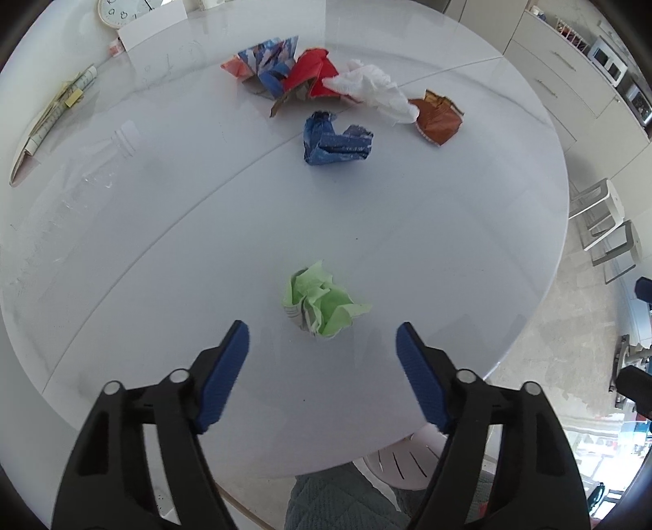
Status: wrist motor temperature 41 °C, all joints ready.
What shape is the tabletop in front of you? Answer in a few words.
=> Round
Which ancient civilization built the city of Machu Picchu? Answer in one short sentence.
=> Machu Picchu was built by the Inca.
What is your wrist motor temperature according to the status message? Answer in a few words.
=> 41 °C
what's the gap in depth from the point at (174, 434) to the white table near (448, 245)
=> 110 mm.
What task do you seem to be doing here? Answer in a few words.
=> Clearing crumpled litter off a table
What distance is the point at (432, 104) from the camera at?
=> 182 mm.
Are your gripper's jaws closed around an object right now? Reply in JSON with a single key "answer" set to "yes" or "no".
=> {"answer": "no"}
